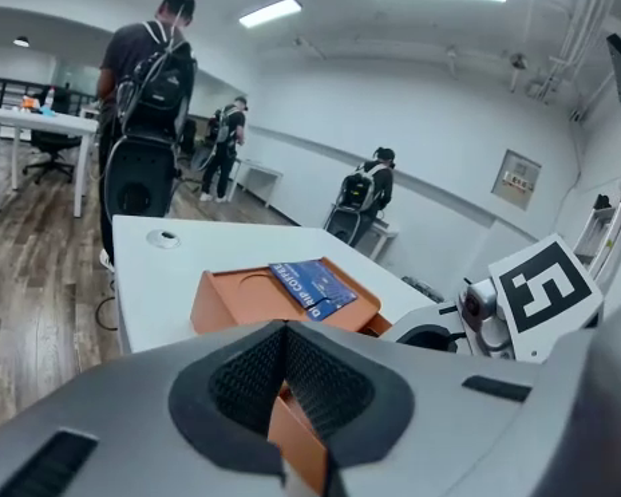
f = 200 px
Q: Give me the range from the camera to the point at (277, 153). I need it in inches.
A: approx. 145.2 inches
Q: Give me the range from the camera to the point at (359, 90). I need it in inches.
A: approx. 102.4 inches
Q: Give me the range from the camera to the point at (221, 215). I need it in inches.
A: approx. 98.5 inches
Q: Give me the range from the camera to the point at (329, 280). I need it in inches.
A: approx. 12.8 inches
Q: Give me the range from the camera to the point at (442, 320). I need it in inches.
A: approx. 6.6 inches
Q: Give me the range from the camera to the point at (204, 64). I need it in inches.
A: approx. 104.2 inches
